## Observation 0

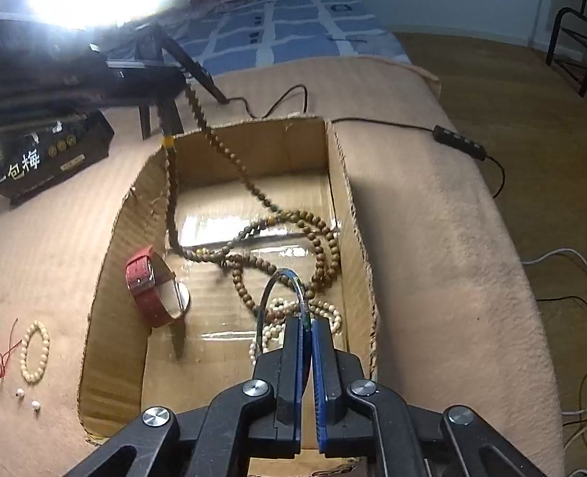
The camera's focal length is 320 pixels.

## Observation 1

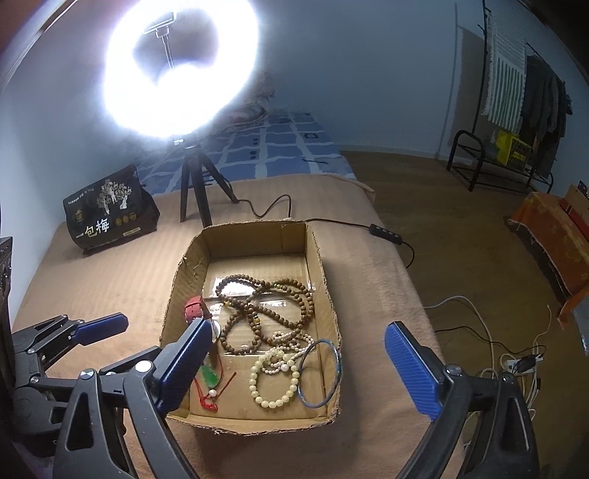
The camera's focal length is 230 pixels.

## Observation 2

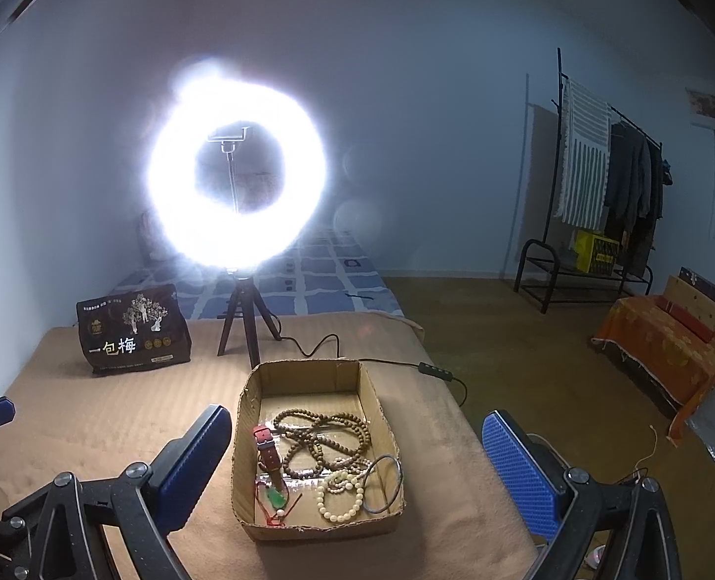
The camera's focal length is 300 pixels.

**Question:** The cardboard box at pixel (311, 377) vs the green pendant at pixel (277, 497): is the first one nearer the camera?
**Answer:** No.

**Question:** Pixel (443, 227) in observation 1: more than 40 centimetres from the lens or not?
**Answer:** Yes.

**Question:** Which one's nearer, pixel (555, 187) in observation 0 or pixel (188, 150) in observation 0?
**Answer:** pixel (188, 150) in observation 0

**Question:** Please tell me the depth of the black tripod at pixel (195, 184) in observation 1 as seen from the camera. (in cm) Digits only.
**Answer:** 35.5

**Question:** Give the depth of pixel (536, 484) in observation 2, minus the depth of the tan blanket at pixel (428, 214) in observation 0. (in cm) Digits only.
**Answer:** -20.4

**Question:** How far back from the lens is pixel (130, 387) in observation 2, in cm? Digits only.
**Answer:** 42.5

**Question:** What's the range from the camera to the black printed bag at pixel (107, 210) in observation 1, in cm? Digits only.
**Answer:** 36.0

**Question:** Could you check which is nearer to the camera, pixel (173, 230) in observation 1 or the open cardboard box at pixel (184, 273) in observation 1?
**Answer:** open cardboard box at pixel (184, 273) in observation 1

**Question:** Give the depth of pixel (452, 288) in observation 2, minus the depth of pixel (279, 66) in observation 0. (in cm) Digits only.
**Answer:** 137.7

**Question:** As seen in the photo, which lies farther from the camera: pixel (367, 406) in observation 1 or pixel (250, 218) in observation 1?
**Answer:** pixel (250, 218) in observation 1

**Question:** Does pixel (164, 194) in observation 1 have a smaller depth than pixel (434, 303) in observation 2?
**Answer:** Yes.

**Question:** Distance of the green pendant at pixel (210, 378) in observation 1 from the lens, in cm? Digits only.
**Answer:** 21.8

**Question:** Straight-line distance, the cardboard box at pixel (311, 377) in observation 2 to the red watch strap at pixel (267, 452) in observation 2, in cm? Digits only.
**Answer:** 16.7

